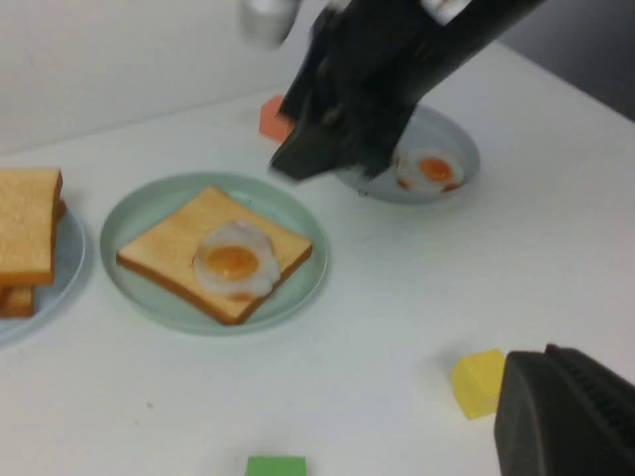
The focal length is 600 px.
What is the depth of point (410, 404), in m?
0.441
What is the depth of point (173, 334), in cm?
45.2
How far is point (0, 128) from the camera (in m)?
0.551
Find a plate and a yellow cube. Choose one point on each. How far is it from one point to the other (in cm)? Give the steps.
Plate: at (159, 199), depth ≈ 54.3 cm
Yellow cube: at (479, 369), depth ≈ 43.0 cm
Offset across the image ≈ 29.1 cm
Depth offset = 54.3 - 43.0 = 11.3 cm
Distance = sqrt(offset across the image^2 + depth offset^2) = sqrt(29.1^2 + 11.3^2) = 31.2 cm
